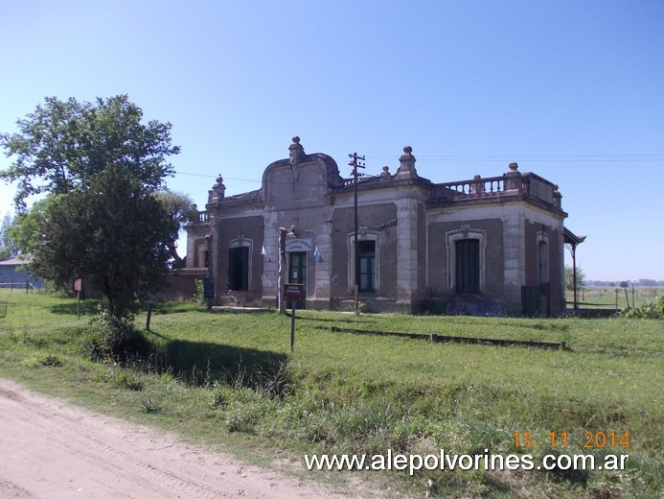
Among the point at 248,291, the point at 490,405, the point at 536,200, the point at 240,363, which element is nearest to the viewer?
the point at 490,405

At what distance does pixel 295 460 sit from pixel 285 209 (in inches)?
762

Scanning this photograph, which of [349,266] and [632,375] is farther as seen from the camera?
[349,266]

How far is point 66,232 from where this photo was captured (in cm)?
1320

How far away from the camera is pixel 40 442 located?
656 cm

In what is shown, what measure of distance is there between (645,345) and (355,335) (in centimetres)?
694

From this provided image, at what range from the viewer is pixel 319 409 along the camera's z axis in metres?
8.30

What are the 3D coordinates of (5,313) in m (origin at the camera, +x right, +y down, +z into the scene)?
(-13.59, 2.65, 22.02)

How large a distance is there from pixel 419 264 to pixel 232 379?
39.9 feet

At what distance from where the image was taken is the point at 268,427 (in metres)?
7.29

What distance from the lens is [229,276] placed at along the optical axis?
1061 inches

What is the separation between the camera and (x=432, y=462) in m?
5.71

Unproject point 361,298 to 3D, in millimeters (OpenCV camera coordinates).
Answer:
(1246, 2070, 22203)

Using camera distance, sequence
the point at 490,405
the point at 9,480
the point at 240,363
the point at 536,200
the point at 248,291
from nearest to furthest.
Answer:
the point at 9,480
the point at 490,405
the point at 240,363
the point at 536,200
the point at 248,291

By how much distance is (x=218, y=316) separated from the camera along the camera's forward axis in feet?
62.6

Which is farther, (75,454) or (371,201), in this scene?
(371,201)

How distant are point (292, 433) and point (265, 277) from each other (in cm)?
1860

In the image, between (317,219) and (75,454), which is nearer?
(75,454)

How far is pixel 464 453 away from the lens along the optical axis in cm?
577

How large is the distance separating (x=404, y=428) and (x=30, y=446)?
4.59 meters

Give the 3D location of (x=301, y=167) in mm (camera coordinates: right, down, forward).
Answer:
(-1410, -3767, 24344)

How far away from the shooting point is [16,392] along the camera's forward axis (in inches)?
366

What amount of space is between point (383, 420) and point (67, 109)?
100ft
